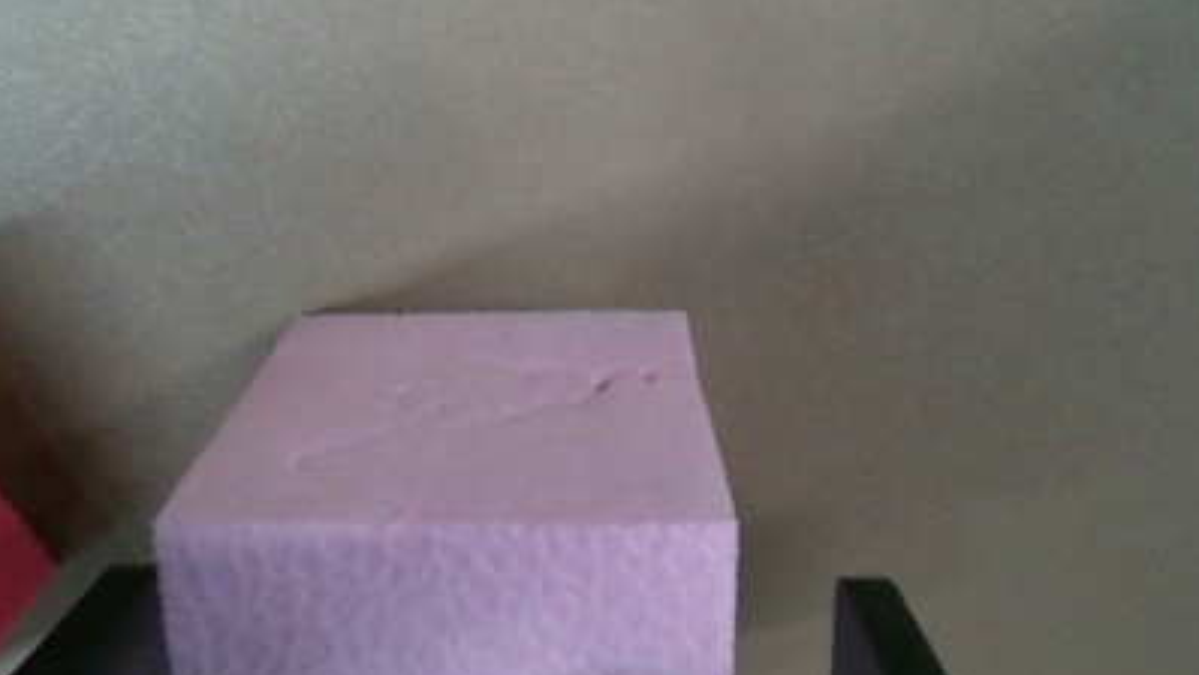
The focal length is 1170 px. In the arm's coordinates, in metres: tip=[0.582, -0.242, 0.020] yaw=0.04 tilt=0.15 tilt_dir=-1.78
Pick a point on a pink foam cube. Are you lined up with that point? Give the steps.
Pink foam cube: at (462, 628)
Spot straight below the gripper: (502, 641)
Offset right in the image ≈ 0.000 m
Offset up in the image ≈ 0.027 m
Image right, in the arm's axes = (cos(yaw), sin(yaw)) = (cos(0.04), sin(0.04)) = (0.999, 0.040)
Image up, in the arm's axes = (-sin(yaw), cos(yaw)) = (-0.040, 0.999)
Move = offset right × image right + offset up × image up = 0.000 × (0.999, 0.040) + 0.027 × (-0.040, 0.999) = (-0.001, 0.027) m
New position = tip + move = (0.582, -0.242) + (-0.001, 0.027) = (0.581, -0.215) m
Distance to move = √((-0.001)² + 0.027²) = 0.027 m
Lined up (within 0.02 m)? 0.027 ≥ 0.02, so no
